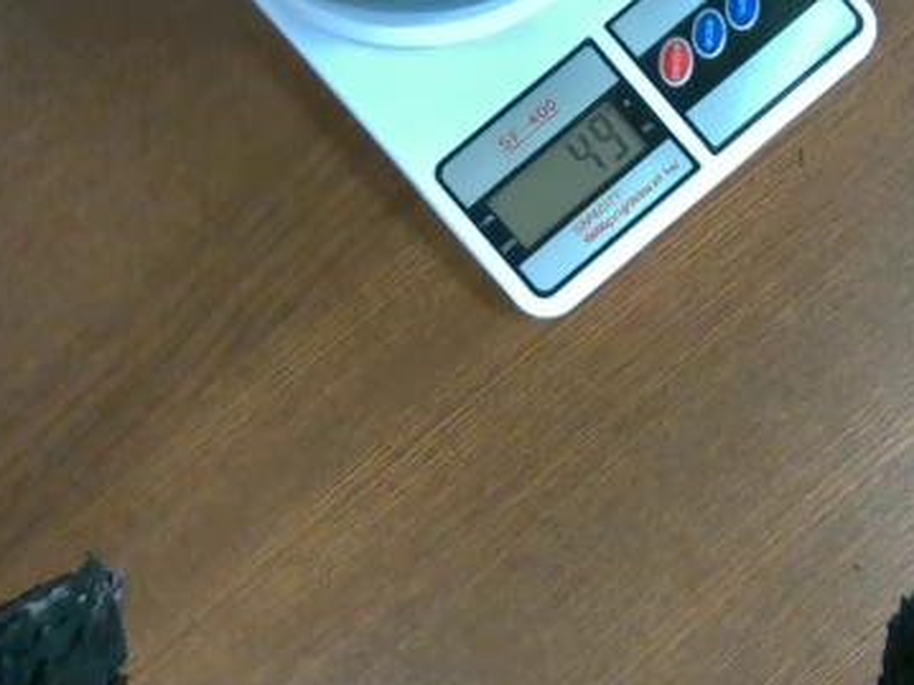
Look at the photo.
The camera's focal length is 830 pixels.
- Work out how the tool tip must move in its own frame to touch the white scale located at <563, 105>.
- Right by 1.5 centimetres / up by 2.1 centimetres / forward by 20.2 centimetres.
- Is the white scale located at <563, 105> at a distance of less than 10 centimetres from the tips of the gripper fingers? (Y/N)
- N.
